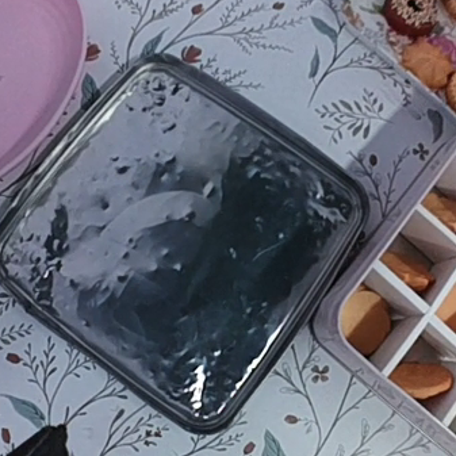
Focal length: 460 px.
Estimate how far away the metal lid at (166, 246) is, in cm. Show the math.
True size ~ 18.8 cm
Opposite edges: (88, 352), (266, 114)
Apparent size = sqrt((266 - 88)**2 + (352 - 114)**2) = 297 px
Distance = focal length * true size / apparent size = 460 * 18.8 / 297 = 29.1 cm
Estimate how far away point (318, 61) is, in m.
0.318
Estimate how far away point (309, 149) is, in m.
0.295
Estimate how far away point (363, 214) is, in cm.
29.1
